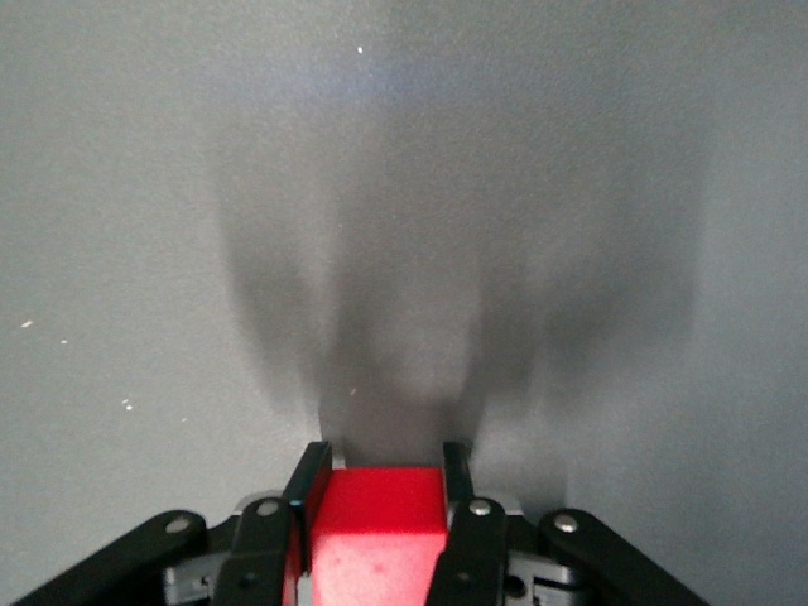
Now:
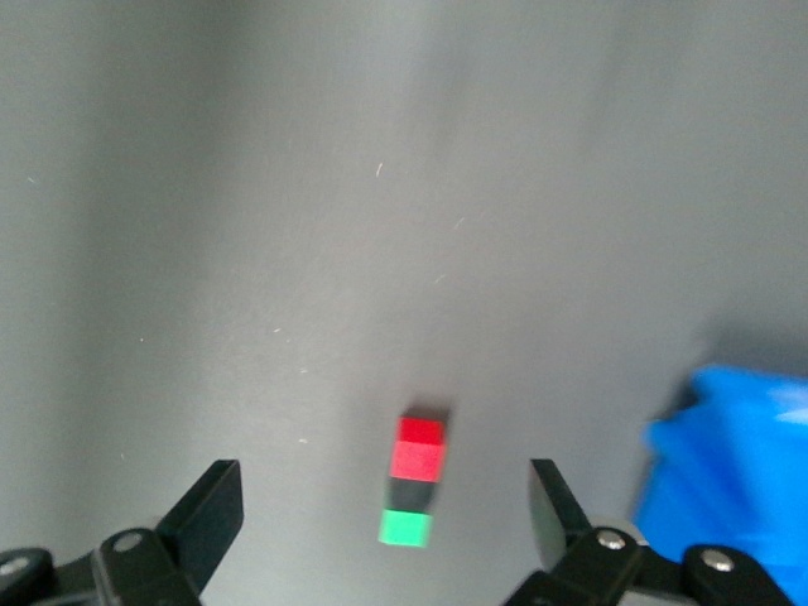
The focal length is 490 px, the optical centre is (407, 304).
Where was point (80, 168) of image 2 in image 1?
out of view
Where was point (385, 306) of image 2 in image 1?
[264, 172]
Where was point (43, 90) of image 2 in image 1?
out of view
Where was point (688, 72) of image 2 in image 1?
out of view
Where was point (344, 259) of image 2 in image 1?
[116, 77]
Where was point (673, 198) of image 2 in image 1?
out of view
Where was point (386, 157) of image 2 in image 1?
out of view
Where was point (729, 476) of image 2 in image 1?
out of view
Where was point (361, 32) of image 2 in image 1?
out of view
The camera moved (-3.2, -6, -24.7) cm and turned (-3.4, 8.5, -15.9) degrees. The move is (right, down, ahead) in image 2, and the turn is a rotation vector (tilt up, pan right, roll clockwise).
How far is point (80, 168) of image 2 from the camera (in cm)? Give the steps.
Same point in image 1: out of view, so can't triangulate
Depth by eye ≈ 33.8 cm
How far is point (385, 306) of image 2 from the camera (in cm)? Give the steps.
Same point in image 1: (264, 172)
Lens distortion: small
Corrected for the turn = (264, 172) rotated by (3.4, -8.5, 15.9) degrees = (228, 85)
Parallax in y = 85 - 306 = -221 px
Pixels from centre = 85 - 304 = -219 px
Depth = (focal length · move down - pixels from centre · move ahead) / parallax = (490 · (-6) - (-219) · (-24.7)) / (-221) = (-2940 - 5409.3) / (-221) = -8349.3 / (-221) = 37.8 cm
